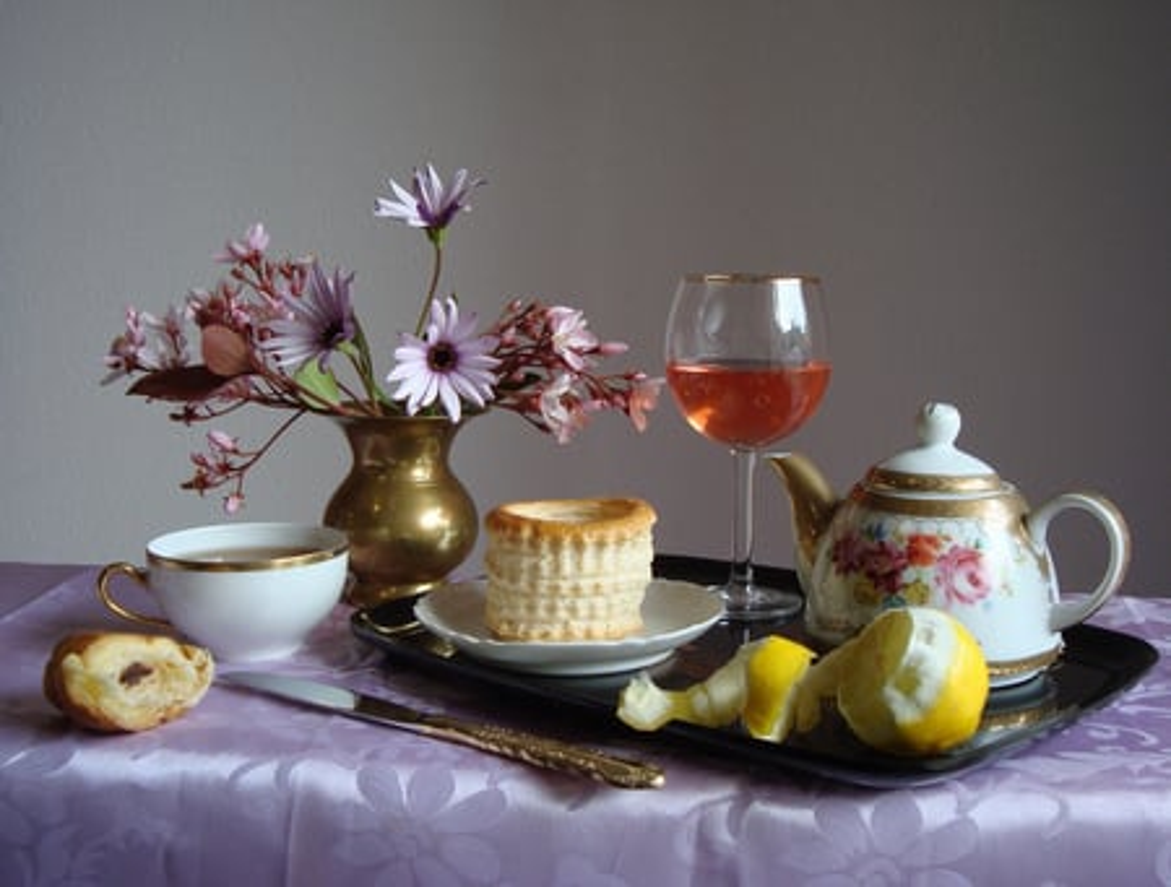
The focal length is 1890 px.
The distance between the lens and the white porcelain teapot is 860mm.
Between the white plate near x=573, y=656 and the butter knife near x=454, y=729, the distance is 77mm.
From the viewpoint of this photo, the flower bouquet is 981mm away.
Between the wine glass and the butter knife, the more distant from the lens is the wine glass.
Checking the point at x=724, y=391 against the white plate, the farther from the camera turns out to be the point at x=724, y=391.
